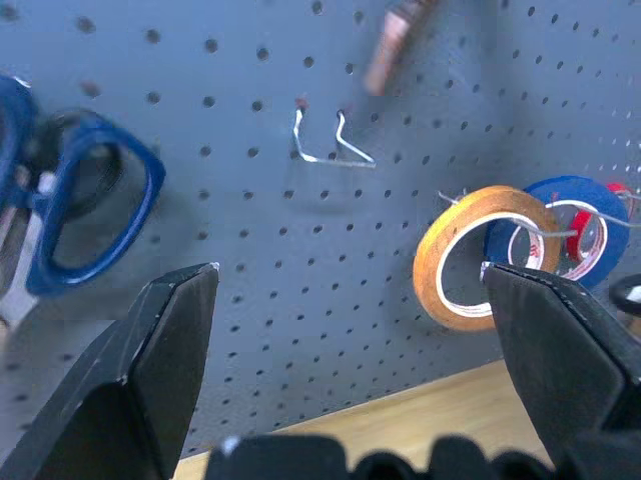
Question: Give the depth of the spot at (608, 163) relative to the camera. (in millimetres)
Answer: About 359 mm

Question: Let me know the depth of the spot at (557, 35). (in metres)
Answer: About 0.265 m

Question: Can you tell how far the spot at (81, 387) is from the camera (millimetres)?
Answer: About 60 mm

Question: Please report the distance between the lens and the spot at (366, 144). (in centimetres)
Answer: About 24.2 cm

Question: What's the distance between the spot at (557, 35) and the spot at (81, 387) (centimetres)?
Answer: About 32.8 cm

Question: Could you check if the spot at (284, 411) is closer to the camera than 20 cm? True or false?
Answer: False

